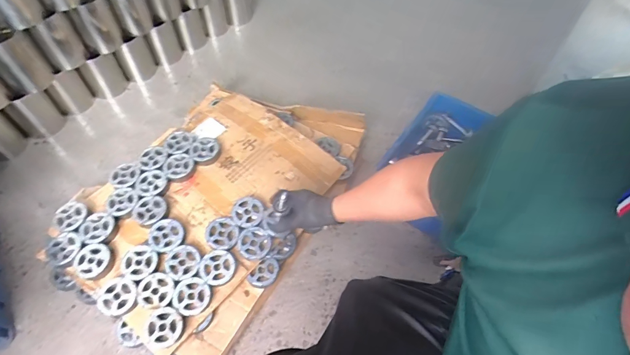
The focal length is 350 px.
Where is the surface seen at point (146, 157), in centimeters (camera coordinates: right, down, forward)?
(-45.4, -5.4, 94.5)

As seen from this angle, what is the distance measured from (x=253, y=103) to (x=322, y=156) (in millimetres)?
300

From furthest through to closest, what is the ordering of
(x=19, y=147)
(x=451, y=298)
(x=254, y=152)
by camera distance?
(x=19, y=147) > (x=254, y=152) > (x=451, y=298)

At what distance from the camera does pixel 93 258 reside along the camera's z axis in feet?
2.647

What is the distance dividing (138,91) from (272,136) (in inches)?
27.17

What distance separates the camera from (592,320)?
0.210 m

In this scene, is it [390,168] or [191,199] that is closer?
[390,168]

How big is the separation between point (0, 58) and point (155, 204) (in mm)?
627

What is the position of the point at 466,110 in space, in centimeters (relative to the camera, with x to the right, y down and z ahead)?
(44.2, -19.6, 102.4)

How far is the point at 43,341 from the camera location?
2.639 ft

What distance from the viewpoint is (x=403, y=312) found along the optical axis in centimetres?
44.2

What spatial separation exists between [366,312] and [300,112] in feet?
2.666

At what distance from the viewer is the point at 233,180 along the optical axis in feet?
3.083

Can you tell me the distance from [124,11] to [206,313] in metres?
1.018

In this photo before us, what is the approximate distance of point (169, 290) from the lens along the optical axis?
2.546 feet

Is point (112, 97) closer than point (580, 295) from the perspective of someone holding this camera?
No

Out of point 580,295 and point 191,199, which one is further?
point 191,199

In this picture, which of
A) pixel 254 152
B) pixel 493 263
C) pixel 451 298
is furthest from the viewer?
pixel 254 152

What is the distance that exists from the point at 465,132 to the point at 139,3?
1140mm

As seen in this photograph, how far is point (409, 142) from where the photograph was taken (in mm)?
990

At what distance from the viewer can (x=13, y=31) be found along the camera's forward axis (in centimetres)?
95.7

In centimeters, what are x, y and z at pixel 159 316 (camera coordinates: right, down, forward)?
(-32.9, 29.5, 74.4)

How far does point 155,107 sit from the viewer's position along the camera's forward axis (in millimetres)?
1343
